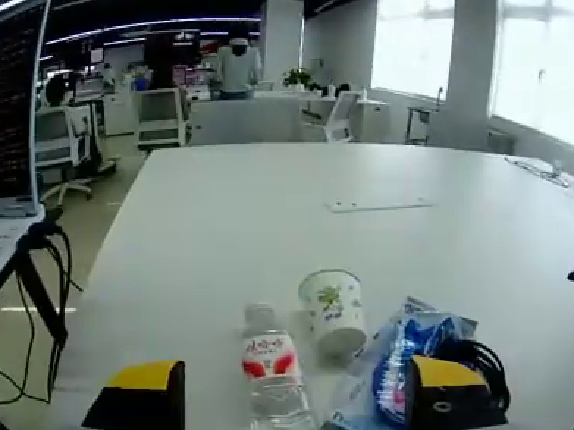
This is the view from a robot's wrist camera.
Guess how far the surface at 256,357 is from the lens. (Unit: cm) Answer: Depth: 24.1 centimetres.
Guess how far the surface at 316,391 is from the lens. (Unit: cm) Answer: Depth: 26.5 centimetres.
Guess how far the surface at 244,116 is from the lens. (Unit: cm) Answer: Depth: 122.2 centimetres.
Guess how far the surface at 235,197 is from the lens. (Unit: cm) Answer: Depth: 67.6 centimetres.
Guess how far the surface at 59,382 is from the lens. (Unit: cm) Answer: Depth: 22.8 centimetres.
Guess how far the surface at 326,71 is from the lens. (Unit: cm) Answer: Depth: 574.5 centimetres.
Along the viewing direction, how far away is the surface at 507,401? (Unit: cm) Answer: The camera is 21.9 centimetres from the surface at 507,401.
